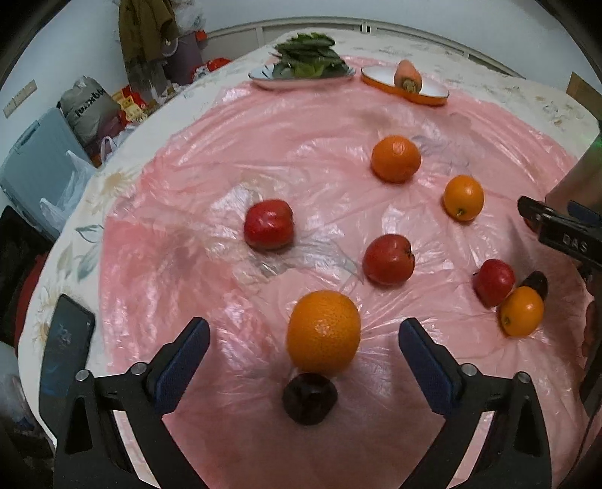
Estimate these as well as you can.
**In terms of distance to the camera, which is greater: the surface at [370, 435] or the surface at [159, 151]?**
The surface at [159, 151]

**How much distance separates the camera from the surface at [380, 322]? (Unit: m)**
0.128 meters

**which one is more distant the surface at [324, 73] or the surface at [257, 416]**
The surface at [324, 73]

